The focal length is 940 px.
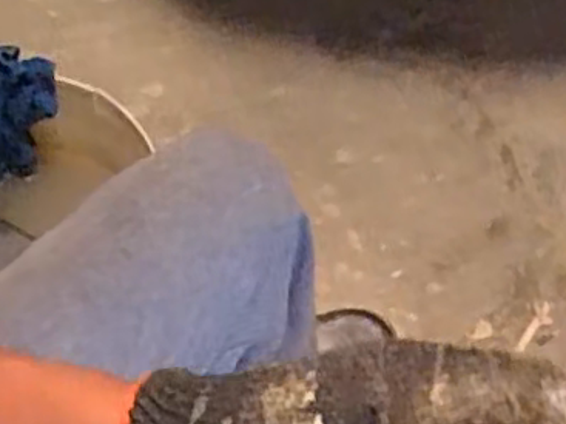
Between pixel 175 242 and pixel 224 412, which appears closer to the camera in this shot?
pixel 224 412

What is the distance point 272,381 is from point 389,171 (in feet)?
2.911

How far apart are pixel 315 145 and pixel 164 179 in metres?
0.636

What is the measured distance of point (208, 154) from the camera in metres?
0.510

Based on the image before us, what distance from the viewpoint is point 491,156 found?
1.178 meters

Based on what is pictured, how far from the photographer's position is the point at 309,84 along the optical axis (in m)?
1.176

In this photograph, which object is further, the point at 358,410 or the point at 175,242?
the point at 175,242

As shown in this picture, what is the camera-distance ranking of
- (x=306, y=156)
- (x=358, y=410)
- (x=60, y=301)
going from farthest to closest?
1. (x=306, y=156)
2. (x=60, y=301)
3. (x=358, y=410)

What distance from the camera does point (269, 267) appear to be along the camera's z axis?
528mm

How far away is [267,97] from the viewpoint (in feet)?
3.755

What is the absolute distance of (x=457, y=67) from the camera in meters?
1.223

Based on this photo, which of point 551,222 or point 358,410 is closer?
point 358,410

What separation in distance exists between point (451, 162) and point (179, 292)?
73.7 cm

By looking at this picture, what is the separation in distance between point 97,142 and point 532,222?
560 millimetres

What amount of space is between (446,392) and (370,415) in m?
0.023

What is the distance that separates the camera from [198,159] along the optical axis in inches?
20.01

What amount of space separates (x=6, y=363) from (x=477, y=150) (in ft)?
3.061

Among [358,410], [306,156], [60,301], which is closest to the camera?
[358,410]

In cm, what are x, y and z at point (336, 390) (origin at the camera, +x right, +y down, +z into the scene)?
(1.5, 5.1, 26.9)

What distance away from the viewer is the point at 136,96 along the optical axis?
1.110 m

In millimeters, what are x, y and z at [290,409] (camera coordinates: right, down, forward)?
(2, 56, 267)

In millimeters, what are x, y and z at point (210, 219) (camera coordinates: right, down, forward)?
(-39, 4, 499)

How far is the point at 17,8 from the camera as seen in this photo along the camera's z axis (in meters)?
1.098
